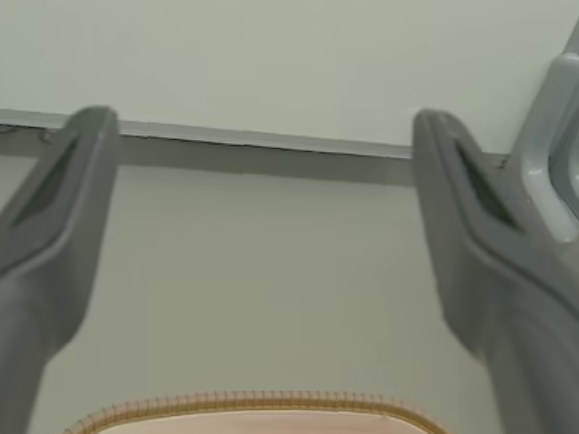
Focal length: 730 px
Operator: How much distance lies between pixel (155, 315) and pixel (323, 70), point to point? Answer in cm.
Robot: They're about 32.5 centimeters apart.
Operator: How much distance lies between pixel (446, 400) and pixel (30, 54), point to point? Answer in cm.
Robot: They're about 54.7 centimeters apart.
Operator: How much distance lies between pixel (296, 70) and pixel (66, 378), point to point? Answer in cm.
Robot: They're about 40.0 centimeters apart.
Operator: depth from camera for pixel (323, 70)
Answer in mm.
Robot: Its depth is about 827 millimeters.
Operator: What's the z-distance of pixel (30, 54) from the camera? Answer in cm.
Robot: 74.9 centimeters or so.
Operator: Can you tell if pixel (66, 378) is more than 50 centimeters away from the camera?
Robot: yes
